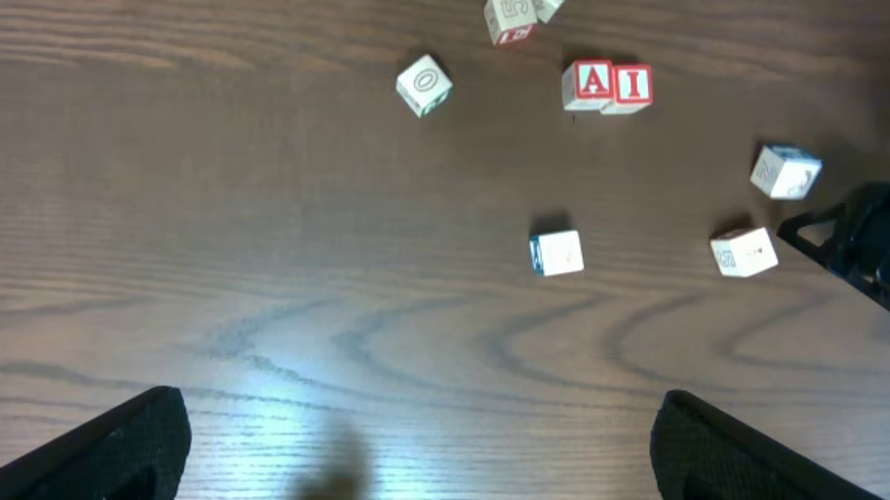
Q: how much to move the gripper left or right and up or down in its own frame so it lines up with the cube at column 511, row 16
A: right 7.2 cm / up 5.3 cm
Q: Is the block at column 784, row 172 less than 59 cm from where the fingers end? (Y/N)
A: Y
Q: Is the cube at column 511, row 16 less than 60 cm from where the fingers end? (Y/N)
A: Y
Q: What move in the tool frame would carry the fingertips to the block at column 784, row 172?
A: right 28.9 cm / down 5.7 cm / forward 30.5 cm
